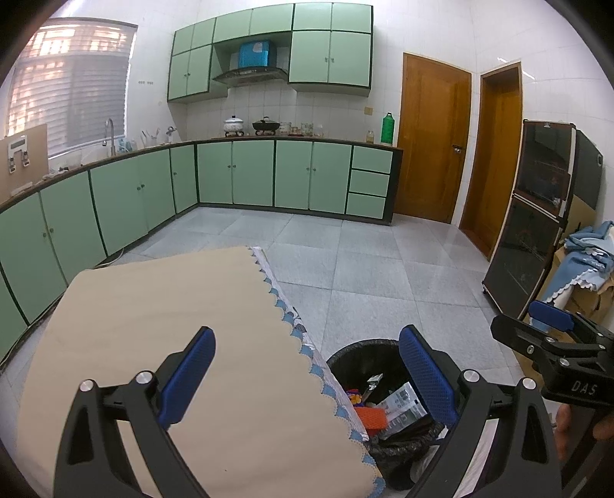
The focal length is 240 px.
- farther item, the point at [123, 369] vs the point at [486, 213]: the point at [486, 213]
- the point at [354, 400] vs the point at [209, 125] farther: the point at [209, 125]
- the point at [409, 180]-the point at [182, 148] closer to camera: the point at [182, 148]
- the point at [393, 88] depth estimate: 184 centimeters
